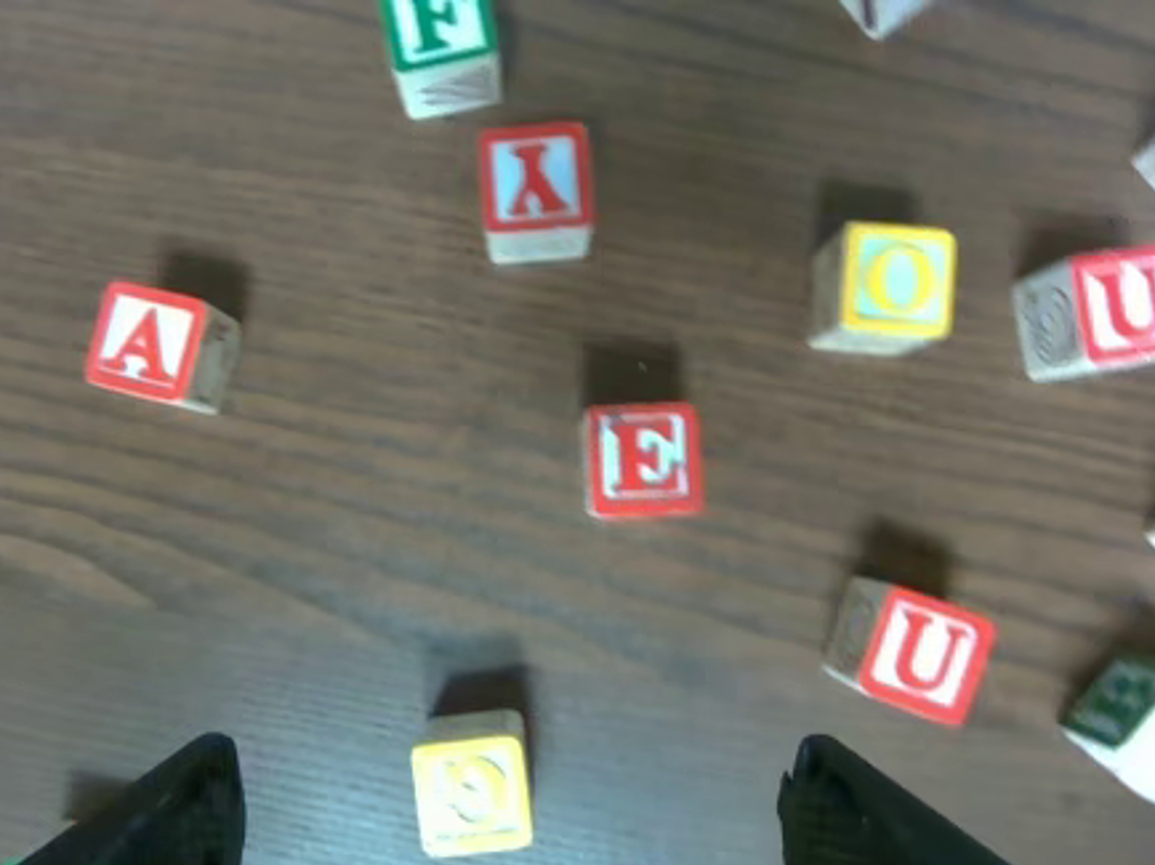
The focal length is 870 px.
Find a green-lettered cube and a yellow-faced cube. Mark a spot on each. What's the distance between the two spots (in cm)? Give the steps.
Green-lettered cube: at (435, 43), depth ≈ 24.2 cm
Yellow-faced cube: at (472, 754), depth ≈ 23.6 cm
Gap in the image plane ≈ 19.8 cm
Depth gap = 24.2 - 23.6 = 0.6 cm
Total distance = √(gap in the image plane² + depth gap²) = √(19.8² + 0.6²) = 19.8 cm
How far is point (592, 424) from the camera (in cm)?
23.8
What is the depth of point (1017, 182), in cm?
26.4
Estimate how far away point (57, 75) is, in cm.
27.8
